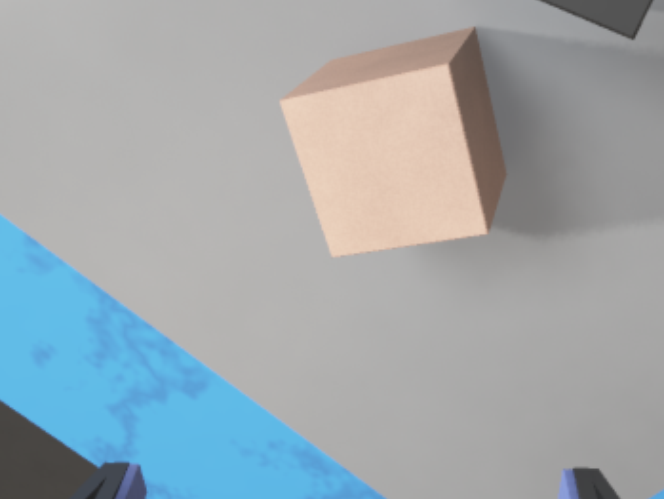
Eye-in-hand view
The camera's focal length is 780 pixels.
- Tell me the distance from the camera to the block @ (400, 145).
- 0.196 metres
- Relative to the camera, is the spot at (468, 35) farther off than the spot at (430, 461)?
- no
- When you look at this picture and think about how far things are from the camera, which would you say is nearer, the spot at (160, 267) or the spot at (512, 176)?
- the spot at (512, 176)
- Which lies at a shorter distance from the camera: the spot at (324, 80) or the spot at (318, 267)?
- the spot at (324, 80)
